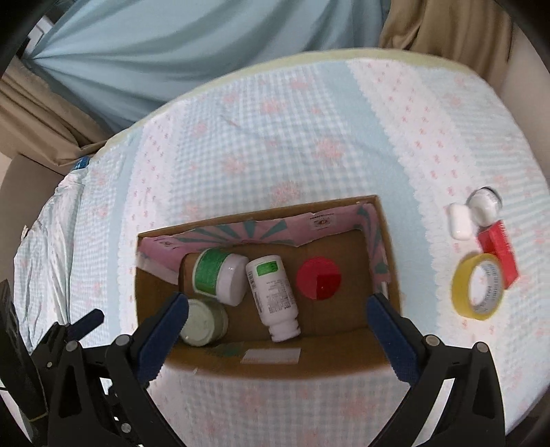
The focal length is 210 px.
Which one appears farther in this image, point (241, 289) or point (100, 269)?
point (100, 269)

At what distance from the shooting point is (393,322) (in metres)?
0.078

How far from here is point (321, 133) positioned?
1.080 ft

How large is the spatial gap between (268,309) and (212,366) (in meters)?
0.098

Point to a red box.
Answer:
(498, 251)

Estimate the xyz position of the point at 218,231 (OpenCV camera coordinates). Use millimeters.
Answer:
(-71, -4, 254)

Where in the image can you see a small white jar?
(484,203)

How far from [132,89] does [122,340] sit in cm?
98.9

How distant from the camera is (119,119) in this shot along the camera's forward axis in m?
0.696

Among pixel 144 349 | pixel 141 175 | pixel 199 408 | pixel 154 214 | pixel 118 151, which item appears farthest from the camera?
pixel 118 151

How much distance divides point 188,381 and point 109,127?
1162 millimetres

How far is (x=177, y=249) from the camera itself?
1.007ft

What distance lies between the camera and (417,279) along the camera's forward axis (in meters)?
0.242

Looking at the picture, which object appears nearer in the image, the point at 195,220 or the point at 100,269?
the point at 195,220

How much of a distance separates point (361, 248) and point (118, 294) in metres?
0.501

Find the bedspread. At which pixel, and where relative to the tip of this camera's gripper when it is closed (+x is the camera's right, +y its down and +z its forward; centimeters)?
(309, 137), offset (5.7, -20.5, 20.4)

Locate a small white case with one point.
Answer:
(460, 216)

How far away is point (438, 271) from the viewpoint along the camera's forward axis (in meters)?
0.234

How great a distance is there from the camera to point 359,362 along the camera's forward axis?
166mm

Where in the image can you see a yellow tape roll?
[477, 288]

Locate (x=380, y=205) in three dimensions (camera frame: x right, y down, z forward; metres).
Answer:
(0.102, -0.029, 0.187)

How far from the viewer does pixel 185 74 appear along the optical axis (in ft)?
1.928
